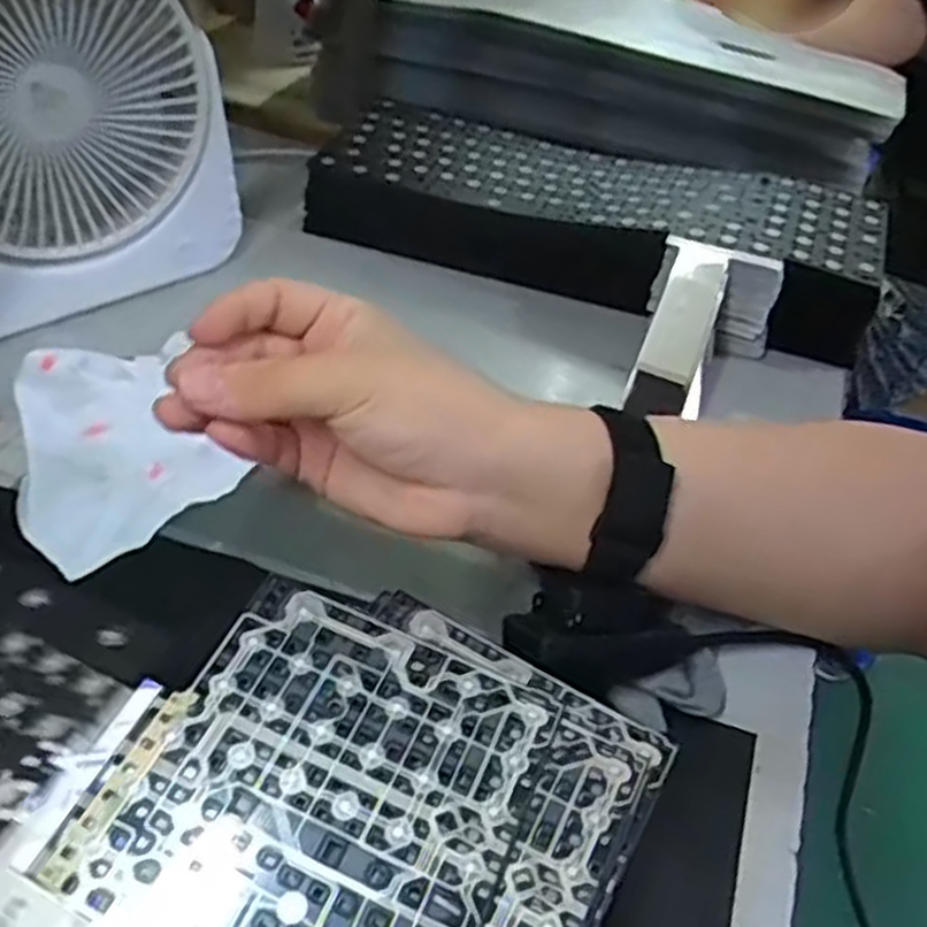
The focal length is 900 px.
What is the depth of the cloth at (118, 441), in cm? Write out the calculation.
Endpoints: (47, 561), (246, 460)
Physical span ≈ 10.8 cm
Span in the image = √((246 − 47)² + (561 − 460)²) = 223 px
Depth = focal length × physical span ÷ span in the image = 900 × 10.8 ÷ 223 = 43.6 cm
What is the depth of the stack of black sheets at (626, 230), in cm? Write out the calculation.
Endpoints: (313, 156), (876, 300)
Physical span ≈ 38.7 cm
Span in the image = √((876 − 313)² + (300 − 156)²) = 581 px
Depth = focal length × physical span ÷ span in the image = 900 × 38.7 ÷ 581 = 59.9 cm
